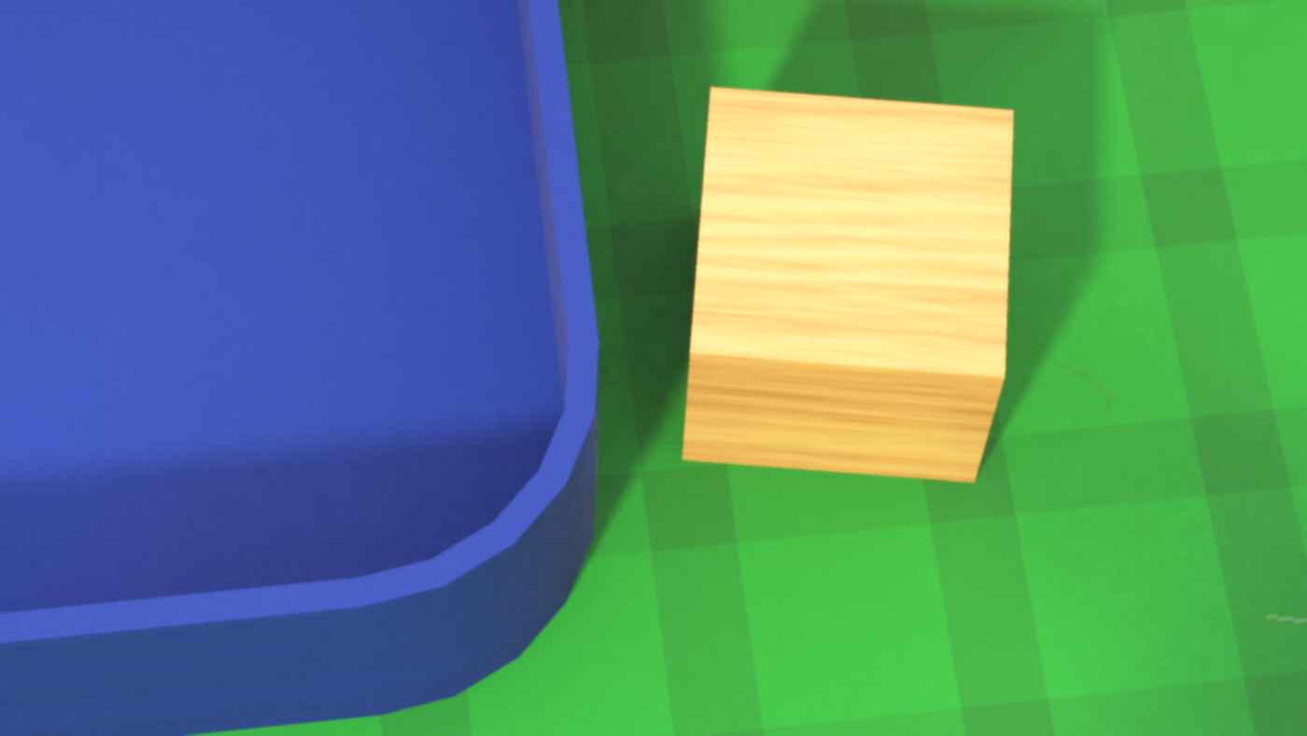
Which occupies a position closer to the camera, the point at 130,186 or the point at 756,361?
the point at 756,361

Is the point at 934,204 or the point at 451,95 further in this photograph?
the point at 451,95

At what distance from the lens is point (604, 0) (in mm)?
550

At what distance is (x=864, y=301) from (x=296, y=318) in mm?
98

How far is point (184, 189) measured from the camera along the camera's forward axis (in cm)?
52.9

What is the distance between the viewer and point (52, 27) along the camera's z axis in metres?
0.542

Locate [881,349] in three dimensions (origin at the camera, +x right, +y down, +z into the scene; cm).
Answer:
(3.4, -0.3, 47.8)

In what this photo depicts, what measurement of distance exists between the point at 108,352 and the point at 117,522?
0.098ft

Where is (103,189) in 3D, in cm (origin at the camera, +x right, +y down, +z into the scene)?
(-9.1, -3.0, 52.9)

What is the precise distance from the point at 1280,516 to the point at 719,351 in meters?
0.100

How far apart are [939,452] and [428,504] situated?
0.081 meters

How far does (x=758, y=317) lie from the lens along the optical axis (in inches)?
18.90

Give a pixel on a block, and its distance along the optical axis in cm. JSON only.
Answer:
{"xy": [850, 285], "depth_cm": 48.3}

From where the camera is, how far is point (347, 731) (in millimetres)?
494

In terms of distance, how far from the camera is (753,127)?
49.4cm

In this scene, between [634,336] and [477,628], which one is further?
[634,336]

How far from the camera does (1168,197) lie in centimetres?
53.6

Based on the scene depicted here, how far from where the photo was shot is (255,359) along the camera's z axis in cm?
51.7
